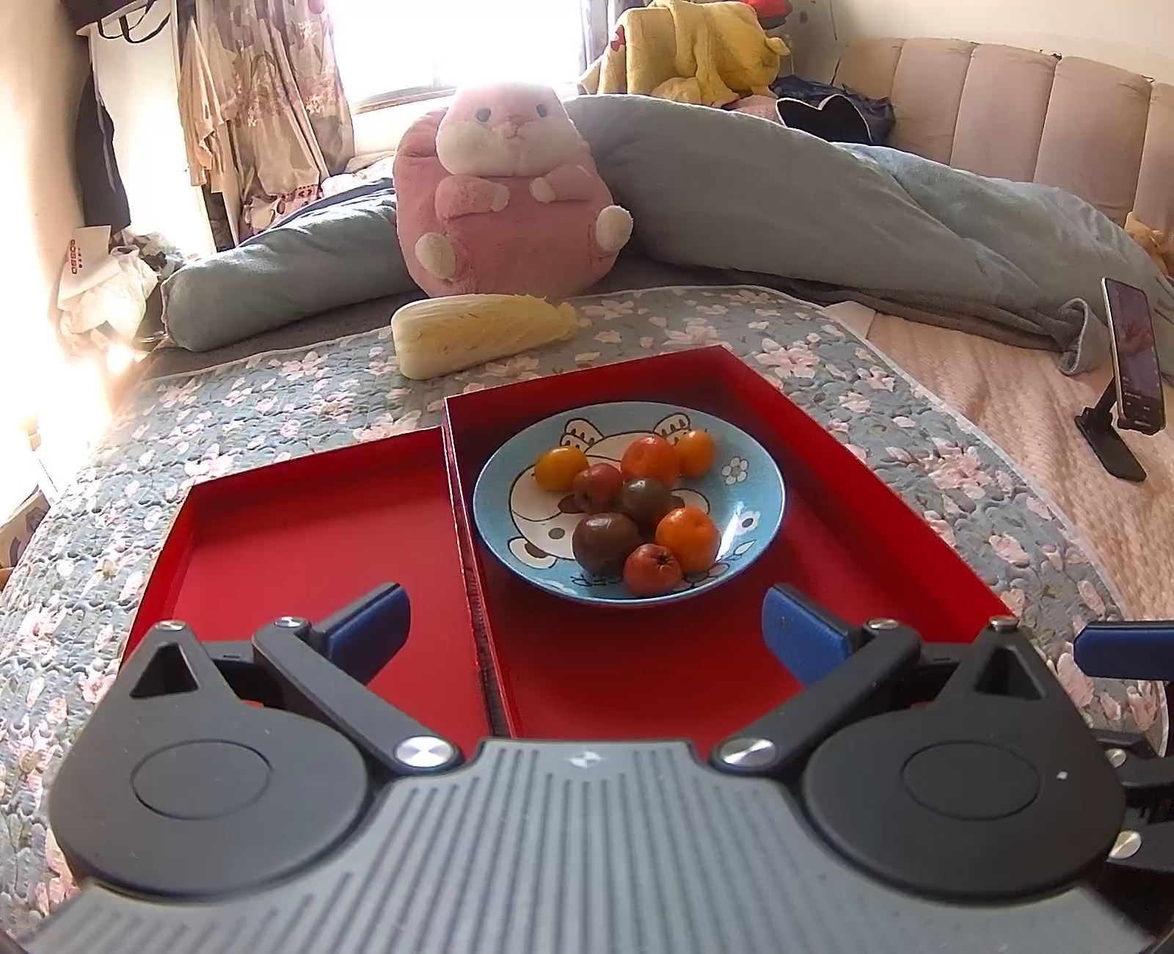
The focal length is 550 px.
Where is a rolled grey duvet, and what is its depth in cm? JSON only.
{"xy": [808, 191], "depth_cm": 67.6}
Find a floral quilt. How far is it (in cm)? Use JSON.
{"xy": [294, 390], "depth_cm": 57.8}
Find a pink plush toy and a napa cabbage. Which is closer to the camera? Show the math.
Pink plush toy: pixel (507, 191), depth ~ 64.1 cm
Napa cabbage: pixel (481, 331), depth ~ 55.1 cm
Comparison: 55.1 < 64.1
Closer: napa cabbage
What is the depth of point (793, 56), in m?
1.72
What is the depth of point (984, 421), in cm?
45.3
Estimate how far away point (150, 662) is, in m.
0.07
